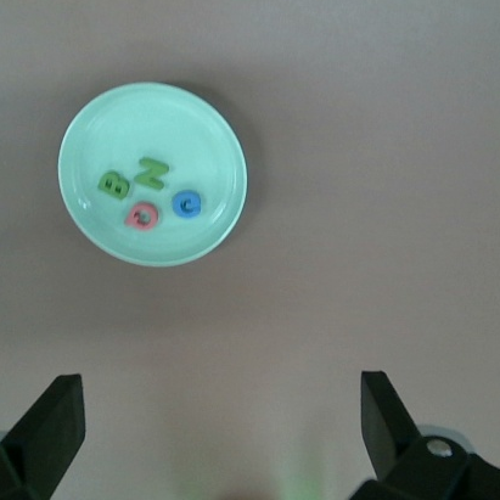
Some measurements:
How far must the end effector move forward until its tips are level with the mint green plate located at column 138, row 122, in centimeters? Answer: 34.9 cm more.
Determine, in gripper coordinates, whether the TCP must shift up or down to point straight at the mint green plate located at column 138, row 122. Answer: The gripper should go up.
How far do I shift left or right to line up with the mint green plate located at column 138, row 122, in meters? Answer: About 0.108 m to the left.
